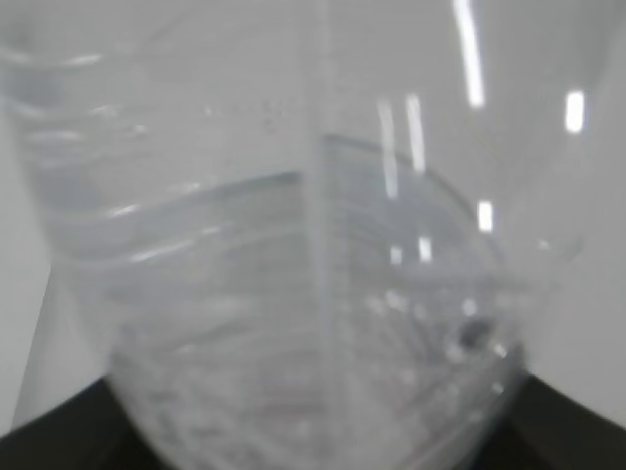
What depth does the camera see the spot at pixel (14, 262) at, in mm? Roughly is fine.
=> About 422mm
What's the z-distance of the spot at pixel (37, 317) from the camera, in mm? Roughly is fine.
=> About 451mm
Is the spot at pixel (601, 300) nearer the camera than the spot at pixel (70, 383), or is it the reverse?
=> The spot at pixel (601, 300)
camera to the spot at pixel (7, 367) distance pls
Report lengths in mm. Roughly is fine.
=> About 405mm
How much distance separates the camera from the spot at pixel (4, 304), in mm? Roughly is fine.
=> About 407mm
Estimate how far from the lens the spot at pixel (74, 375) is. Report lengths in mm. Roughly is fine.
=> About 439mm
